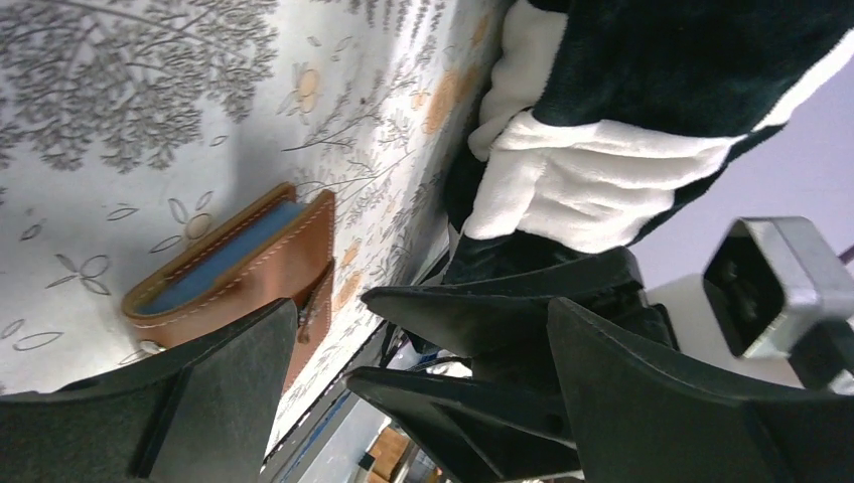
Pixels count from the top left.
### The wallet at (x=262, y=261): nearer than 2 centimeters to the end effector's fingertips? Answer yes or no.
No.

